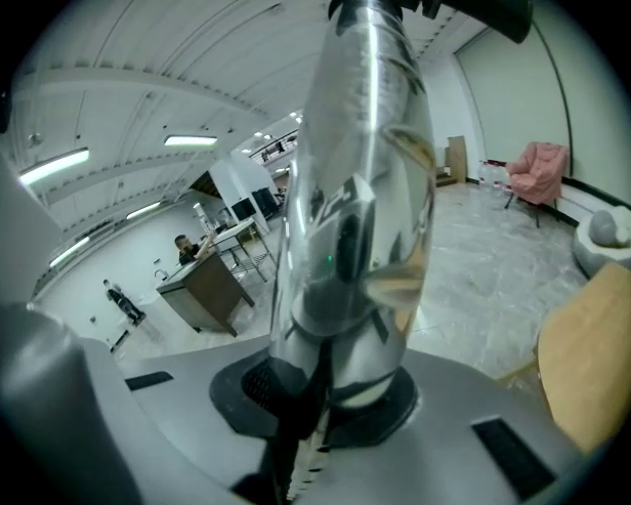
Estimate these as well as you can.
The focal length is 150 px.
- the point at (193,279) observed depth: 1.080 m
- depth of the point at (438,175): 2.869 m
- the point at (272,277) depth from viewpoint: 2.085 m
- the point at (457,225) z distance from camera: 1.444 m
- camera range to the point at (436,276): 1.060 m
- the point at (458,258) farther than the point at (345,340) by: 1.025 m
